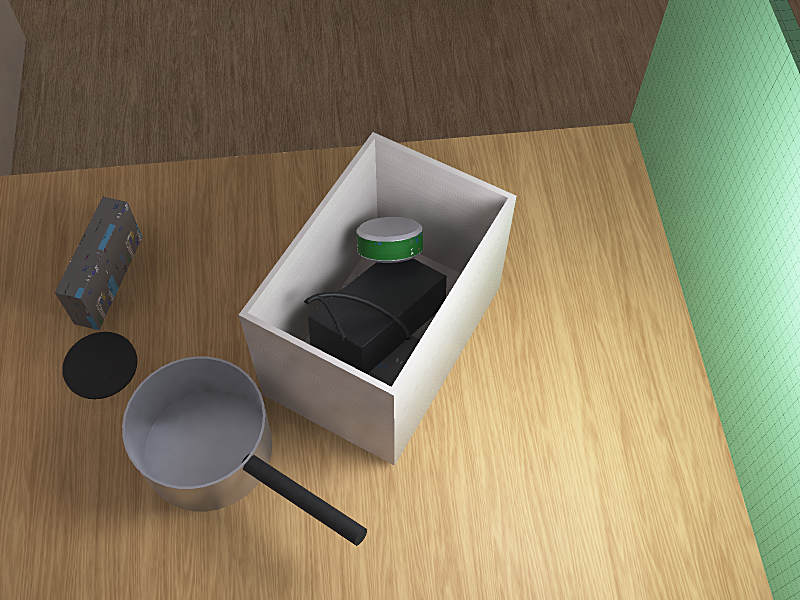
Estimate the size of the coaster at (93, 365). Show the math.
True span ~ 9.7 cm
Edges: (63, 365), (136, 365)
Span in the image = 136 - 63 = 73 px
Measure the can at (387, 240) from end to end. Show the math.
True span ~ 8.2 cm
Edges: (357, 240), (422, 240)
Span in the image = 422 - 357 = 65 px
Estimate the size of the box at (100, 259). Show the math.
True span ~ 17.5 cm
Edges: (72, 320), (127, 203)
Span in the image = sqrt((127 - 72)**2 + (320 - 203)**2) = 129 px
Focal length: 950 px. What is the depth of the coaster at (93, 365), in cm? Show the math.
Depth = focal length * true span / span in the image = 950 * 9.7 / 73 = 126.2 cm
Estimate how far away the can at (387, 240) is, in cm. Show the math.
Depth = focal length * true span / span in the image = 950 * 8.2 / 65 = 119.8 cm
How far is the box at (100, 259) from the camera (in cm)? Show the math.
Depth = focal length * true span / span in the image = 950 * 17.5 / 129 = 128.9 cm
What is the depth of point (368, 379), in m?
1.028
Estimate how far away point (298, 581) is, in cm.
113.9
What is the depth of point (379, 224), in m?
1.232
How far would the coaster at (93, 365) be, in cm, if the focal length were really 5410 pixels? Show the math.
Depth = focal length * true span / span in the image = 5410 * 9.7 / 73 = 718.9 cm
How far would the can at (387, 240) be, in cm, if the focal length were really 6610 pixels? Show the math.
Depth = focal length * true span / span in the image = 6610 * 8.2 / 65 = 833.9 cm
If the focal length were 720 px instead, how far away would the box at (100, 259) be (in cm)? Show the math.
Depth = focal length * true span / span in the image = 720 * 17.5 / 129 = 97.7 cm
